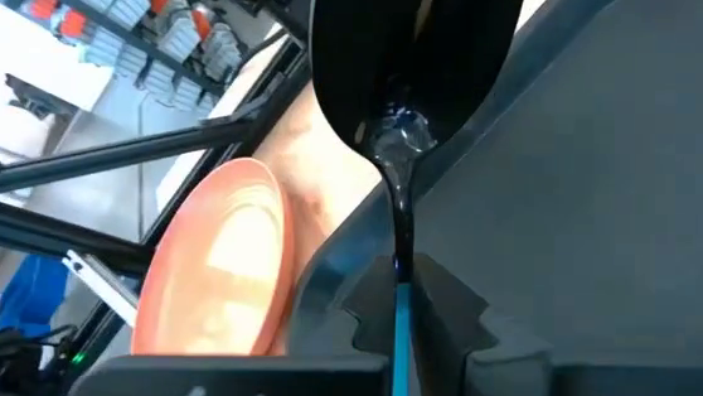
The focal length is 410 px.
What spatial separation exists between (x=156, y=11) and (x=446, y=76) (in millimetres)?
2700

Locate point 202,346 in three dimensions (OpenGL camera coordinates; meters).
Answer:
(-0.143, -0.142, -0.388)

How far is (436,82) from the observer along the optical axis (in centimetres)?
10.9

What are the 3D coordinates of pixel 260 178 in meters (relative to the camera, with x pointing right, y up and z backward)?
(-0.090, 0.019, -0.401)

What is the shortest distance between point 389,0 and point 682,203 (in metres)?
0.163

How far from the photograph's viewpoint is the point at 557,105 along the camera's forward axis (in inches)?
9.12

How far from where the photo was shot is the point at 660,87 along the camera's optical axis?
197mm

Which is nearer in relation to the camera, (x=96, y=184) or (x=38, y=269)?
(x=38, y=269)

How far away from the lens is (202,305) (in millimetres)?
416

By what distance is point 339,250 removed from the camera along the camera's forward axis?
10.91 inches

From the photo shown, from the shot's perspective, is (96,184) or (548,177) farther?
(96,184)

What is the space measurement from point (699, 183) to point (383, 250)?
0.172 m

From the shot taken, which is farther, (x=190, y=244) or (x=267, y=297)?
(x=190, y=244)

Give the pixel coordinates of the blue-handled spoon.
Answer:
(398, 245)

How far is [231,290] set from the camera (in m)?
0.390

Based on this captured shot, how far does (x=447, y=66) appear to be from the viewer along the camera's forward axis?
0.107m

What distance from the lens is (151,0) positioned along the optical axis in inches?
91.41

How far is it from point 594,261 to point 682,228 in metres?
0.037
